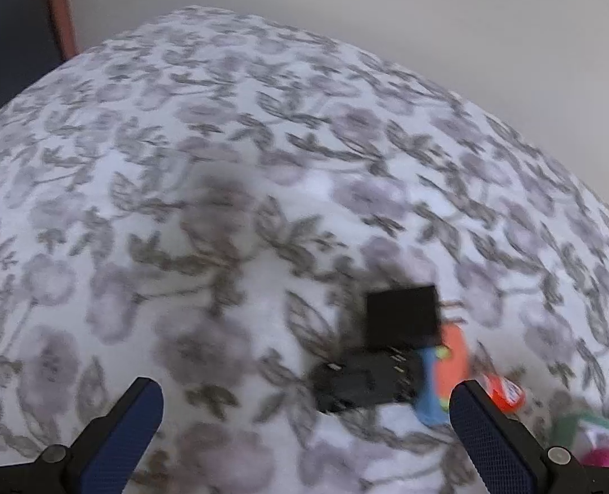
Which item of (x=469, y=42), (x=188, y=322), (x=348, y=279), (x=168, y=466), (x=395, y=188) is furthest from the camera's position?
(x=469, y=42)

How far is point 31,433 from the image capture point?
0.17m

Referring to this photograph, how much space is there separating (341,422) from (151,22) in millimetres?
732

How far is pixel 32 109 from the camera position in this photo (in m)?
0.37

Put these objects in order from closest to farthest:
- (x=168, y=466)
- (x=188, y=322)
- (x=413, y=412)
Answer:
(x=168, y=466)
(x=413, y=412)
(x=188, y=322)

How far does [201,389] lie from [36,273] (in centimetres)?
18.6

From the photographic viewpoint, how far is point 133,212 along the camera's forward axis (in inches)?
10.93

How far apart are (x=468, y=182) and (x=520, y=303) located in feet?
0.46

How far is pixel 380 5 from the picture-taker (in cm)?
42.5

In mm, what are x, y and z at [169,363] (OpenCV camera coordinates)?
(-92, 78, 213)

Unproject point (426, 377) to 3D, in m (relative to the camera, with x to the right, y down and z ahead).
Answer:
(0.081, 0.085, 0.208)

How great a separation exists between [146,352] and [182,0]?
2.591 feet

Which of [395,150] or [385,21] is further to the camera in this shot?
[385,21]

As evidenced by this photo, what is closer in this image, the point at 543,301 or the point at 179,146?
the point at 543,301

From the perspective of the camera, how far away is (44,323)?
0.21 m

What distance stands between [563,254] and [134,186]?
0.45 m

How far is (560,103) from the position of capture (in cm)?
35.0

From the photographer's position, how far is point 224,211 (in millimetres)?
285

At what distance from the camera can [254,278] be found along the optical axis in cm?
25.4

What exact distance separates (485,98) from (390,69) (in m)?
0.14

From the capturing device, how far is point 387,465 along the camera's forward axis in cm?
18.9

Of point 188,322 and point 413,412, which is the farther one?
point 188,322

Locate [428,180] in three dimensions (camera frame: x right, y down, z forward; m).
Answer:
(0.125, -0.069, 0.329)
